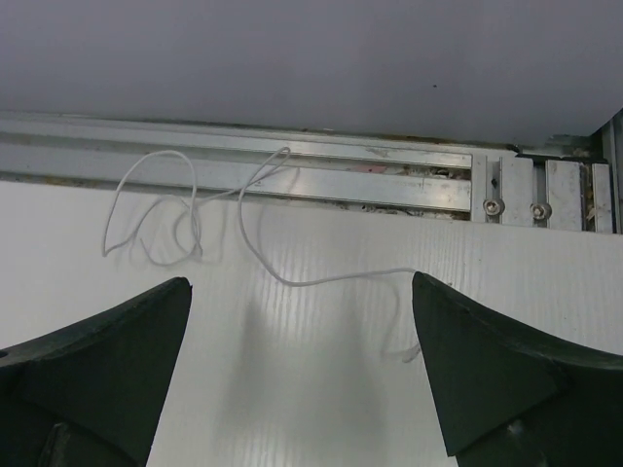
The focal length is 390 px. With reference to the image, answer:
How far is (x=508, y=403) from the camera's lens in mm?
77

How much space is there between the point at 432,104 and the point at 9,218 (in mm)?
282

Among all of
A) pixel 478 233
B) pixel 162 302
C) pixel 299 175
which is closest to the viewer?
pixel 162 302

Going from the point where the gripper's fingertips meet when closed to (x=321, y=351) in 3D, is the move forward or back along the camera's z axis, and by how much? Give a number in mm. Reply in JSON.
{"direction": "forward", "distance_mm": 69}

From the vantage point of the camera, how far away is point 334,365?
0.708 ft

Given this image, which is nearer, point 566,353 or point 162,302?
point 566,353

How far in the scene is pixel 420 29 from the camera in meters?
0.189

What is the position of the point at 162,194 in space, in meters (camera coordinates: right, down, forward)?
(-0.099, -0.028, 0.250)

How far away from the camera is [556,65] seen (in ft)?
0.665

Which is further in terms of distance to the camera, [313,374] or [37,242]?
[37,242]

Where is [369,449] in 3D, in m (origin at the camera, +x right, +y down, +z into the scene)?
(0.030, 0.114, 0.205)

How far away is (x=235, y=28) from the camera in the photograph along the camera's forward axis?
0.202 m

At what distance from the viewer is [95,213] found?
0.244 m

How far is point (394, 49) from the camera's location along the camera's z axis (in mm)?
204

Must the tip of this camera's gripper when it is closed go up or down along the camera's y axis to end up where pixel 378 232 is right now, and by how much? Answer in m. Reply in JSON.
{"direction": "up", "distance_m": 0.022}

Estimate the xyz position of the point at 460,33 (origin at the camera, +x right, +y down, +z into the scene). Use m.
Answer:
(0.073, -0.100, 0.188)

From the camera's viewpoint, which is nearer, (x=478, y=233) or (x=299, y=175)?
(x=478, y=233)

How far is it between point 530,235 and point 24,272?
310mm

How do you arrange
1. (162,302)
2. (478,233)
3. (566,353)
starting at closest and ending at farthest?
(566,353), (162,302), (478,233)

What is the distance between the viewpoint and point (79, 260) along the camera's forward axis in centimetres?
23.7

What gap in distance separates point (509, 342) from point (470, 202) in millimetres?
182

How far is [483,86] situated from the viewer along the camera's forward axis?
0.732 feet

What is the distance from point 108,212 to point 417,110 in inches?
8.28

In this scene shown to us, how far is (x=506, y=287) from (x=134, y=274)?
0.221 metres

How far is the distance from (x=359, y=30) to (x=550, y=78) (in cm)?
11.1

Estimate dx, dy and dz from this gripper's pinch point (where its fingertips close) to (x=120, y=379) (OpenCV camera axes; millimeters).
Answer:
(-43, 17, -54)

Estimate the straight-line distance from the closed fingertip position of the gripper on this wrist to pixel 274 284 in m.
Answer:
0.082
